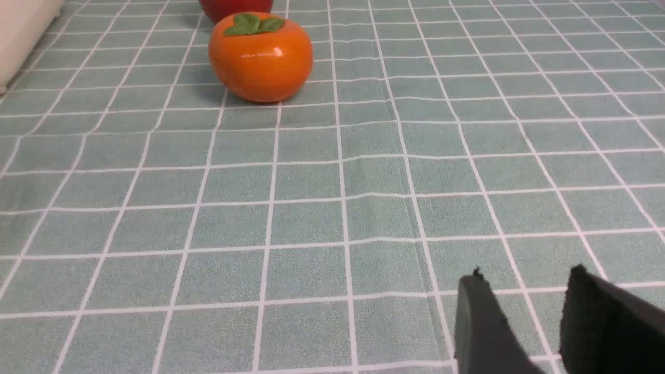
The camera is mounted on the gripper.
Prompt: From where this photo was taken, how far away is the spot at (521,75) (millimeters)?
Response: 434 mm.

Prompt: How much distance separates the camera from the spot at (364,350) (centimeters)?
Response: 23.5 cm.

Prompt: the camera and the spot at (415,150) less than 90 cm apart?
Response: Yes.

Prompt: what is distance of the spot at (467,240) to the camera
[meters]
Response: 0.288 m.

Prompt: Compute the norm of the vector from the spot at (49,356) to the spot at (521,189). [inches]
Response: 11.6 in.

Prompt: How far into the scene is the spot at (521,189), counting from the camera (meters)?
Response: 0.321 m.

